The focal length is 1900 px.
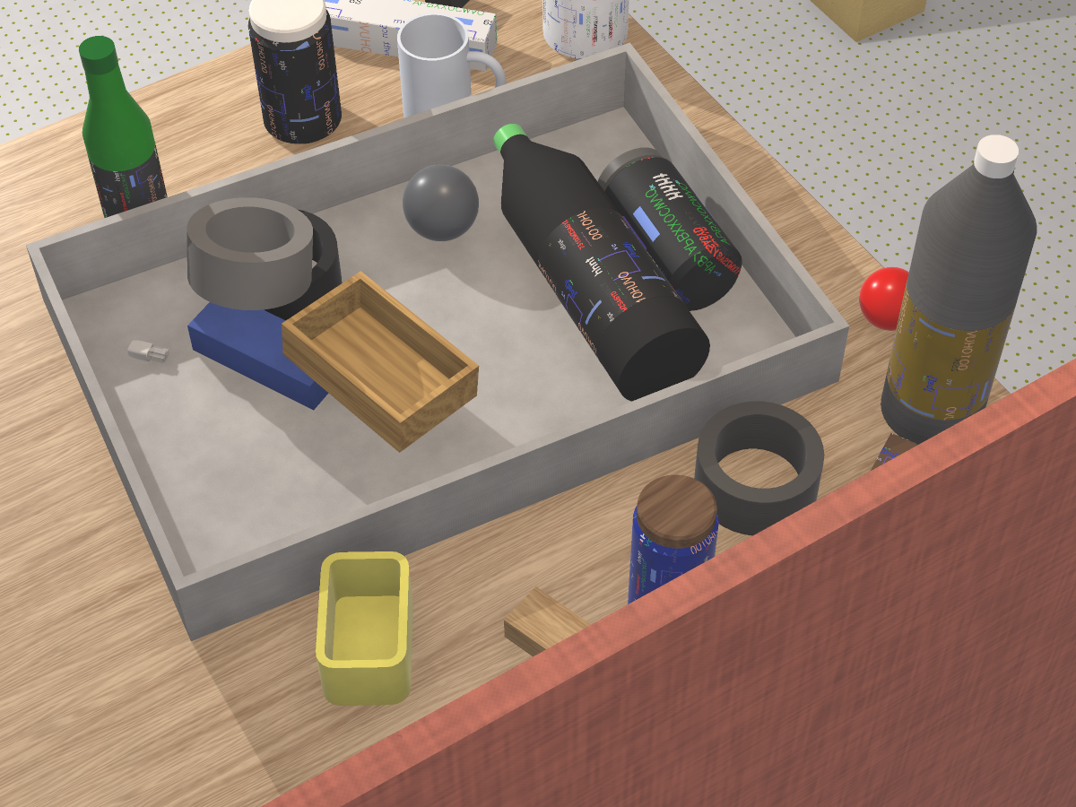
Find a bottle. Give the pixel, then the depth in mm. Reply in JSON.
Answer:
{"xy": [117, 134], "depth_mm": 1642}

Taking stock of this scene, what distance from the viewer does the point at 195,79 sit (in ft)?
6.26

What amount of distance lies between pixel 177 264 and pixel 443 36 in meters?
0.34

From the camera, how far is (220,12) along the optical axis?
10.154ft

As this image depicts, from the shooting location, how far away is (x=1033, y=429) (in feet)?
3.39

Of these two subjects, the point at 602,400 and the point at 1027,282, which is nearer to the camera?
the point at 602,400

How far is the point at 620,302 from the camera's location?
1601mm

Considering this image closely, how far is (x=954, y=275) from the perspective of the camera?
1.45m

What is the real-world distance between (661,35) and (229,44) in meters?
0.69

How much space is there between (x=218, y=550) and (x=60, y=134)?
53.3 centimetres

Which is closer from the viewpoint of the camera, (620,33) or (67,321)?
(67,321)

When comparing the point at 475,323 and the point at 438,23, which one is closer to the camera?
the point at 475,323

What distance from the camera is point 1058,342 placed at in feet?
8.70

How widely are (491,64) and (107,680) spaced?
0.69 metres

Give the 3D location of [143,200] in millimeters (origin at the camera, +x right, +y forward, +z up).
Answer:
(-354, 1703, 182)

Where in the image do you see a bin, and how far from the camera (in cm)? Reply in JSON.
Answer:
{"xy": [365, 629], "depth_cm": 150.7}

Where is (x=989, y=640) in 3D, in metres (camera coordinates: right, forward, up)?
(0.294, 1.236, -0.155)

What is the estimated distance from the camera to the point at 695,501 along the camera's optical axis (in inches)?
55.18

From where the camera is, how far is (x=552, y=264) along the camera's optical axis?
5.445ft
